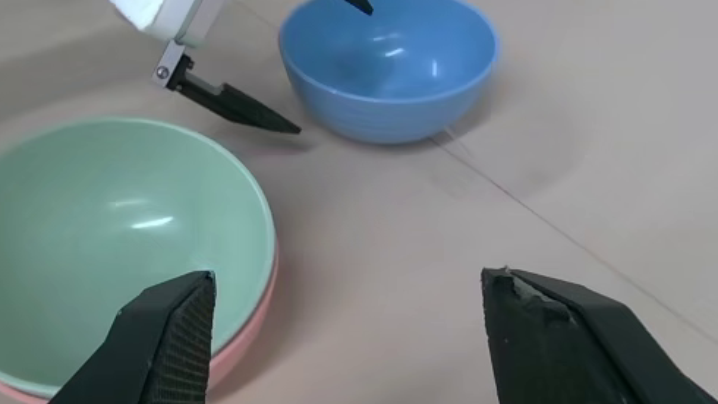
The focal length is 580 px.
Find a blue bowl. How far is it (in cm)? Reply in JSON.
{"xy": [390, 63], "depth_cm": 39.4}
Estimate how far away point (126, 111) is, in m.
0.387
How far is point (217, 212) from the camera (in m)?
0.276
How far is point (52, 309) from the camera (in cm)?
26.0
